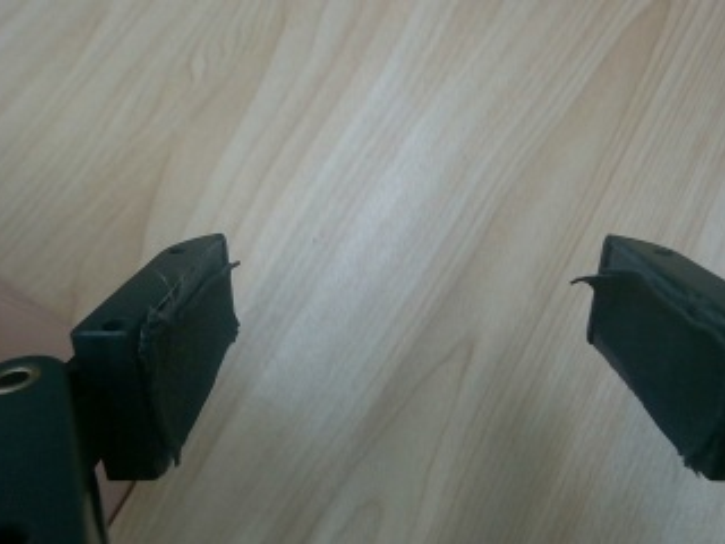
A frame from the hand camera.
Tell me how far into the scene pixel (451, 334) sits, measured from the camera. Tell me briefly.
Around 14.1 cm.
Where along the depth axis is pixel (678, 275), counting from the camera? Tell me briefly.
I'd estimate 8.1 cm.
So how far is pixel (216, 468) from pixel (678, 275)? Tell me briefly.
approx 12.5 cm
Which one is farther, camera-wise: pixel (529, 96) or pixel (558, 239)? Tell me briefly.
It's pixel (529, 96).
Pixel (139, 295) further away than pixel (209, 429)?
no
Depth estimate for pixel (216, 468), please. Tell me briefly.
Around 14.1 cm.
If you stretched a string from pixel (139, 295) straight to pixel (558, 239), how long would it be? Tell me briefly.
Roughly 11.5 cm.
